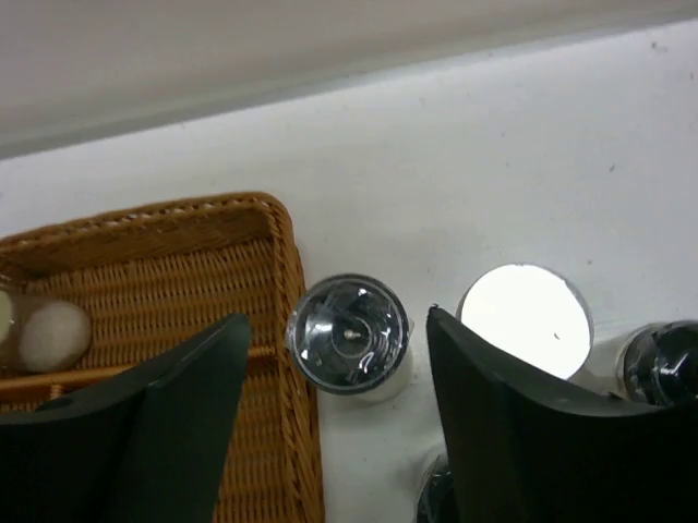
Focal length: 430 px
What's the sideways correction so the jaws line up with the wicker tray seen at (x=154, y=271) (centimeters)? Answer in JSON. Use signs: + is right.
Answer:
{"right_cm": -17.2}
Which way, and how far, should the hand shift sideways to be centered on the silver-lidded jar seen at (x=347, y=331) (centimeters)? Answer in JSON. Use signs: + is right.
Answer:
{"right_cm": 0.3}
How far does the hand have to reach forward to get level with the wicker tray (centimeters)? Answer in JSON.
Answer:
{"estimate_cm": 16.5}
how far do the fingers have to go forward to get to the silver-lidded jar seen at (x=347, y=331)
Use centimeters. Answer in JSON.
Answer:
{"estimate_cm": 3.4}
